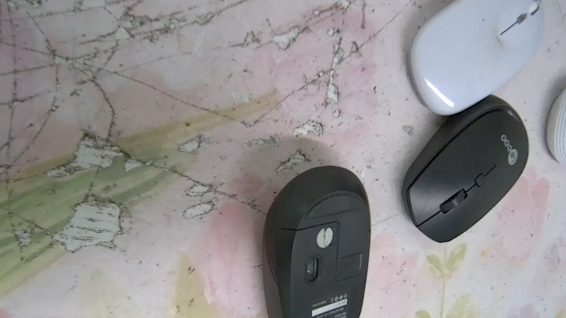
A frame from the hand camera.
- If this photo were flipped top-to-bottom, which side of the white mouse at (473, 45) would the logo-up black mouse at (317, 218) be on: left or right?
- left
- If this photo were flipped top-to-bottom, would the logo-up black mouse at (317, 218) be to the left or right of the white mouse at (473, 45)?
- left
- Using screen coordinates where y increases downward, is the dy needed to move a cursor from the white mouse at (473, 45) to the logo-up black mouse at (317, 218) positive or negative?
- positive
